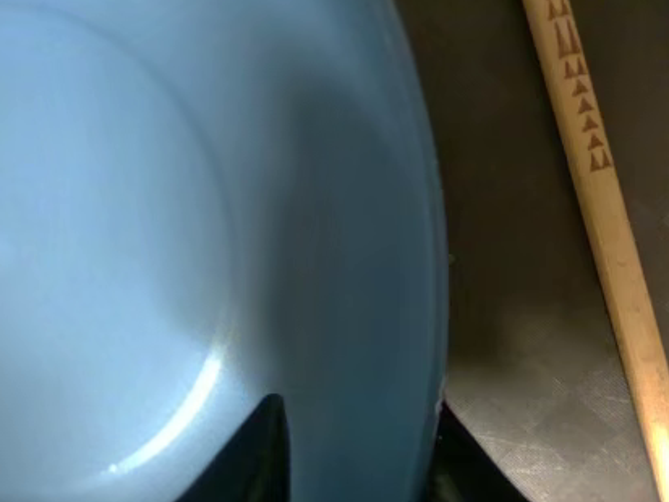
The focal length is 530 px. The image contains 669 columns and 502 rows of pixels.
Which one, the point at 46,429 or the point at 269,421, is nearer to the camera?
the point at 269,421

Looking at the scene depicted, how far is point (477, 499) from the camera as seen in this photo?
0.194 ft

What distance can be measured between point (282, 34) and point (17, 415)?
10.7 centimetres

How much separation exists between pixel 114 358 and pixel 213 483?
6.6 cm

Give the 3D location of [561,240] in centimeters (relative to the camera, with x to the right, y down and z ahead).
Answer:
(4.7, -0.2, 10.7)

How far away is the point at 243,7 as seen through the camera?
100 mm

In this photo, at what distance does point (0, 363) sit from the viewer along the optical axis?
0.124 meters

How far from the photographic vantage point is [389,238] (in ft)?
0.311

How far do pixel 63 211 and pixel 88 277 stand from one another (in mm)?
16

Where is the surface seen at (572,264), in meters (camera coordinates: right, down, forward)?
(0.049, 0.003, 0.107)

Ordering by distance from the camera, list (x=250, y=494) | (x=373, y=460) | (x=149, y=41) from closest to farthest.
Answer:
(x=250, y=494)
(x=373, y=460)
(x=149, y=41)

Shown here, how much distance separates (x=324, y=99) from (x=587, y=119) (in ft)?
0.168

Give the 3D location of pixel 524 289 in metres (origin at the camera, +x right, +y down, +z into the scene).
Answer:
(0.040, 0.008, 0.109)

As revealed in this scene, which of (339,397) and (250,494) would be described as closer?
(250,494)

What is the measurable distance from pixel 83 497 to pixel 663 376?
130mm

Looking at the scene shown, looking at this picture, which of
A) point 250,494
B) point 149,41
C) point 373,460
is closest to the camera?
point 250,494

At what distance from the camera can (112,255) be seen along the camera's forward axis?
0.382 ft

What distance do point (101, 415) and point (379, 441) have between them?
0.229 feet

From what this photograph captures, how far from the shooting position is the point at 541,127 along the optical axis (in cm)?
10.6

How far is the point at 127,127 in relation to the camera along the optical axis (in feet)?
0.368

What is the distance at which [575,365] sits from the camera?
0.109 metres

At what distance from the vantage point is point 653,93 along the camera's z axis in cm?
10.1

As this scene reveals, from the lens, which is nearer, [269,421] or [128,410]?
[269,421]
